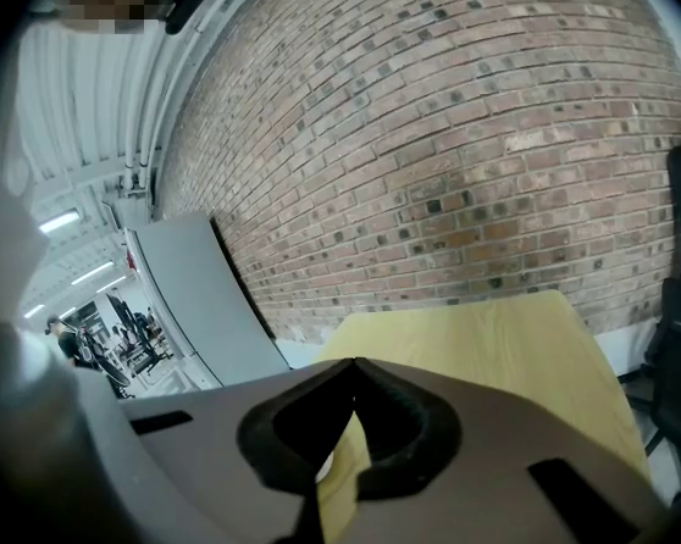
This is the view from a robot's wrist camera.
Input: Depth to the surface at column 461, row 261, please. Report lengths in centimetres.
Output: 53.2 centimetres
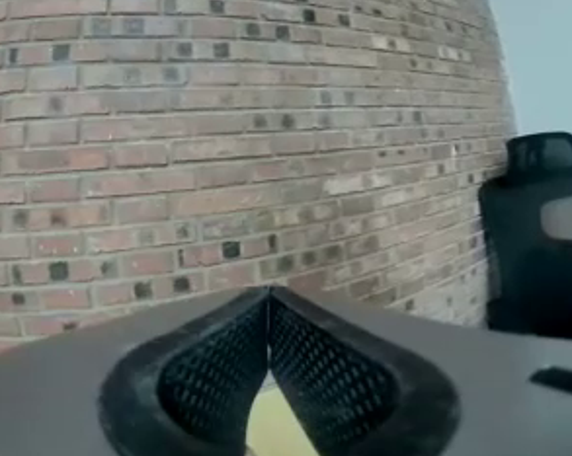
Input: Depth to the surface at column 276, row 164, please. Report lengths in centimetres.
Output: 69.1 centimetres
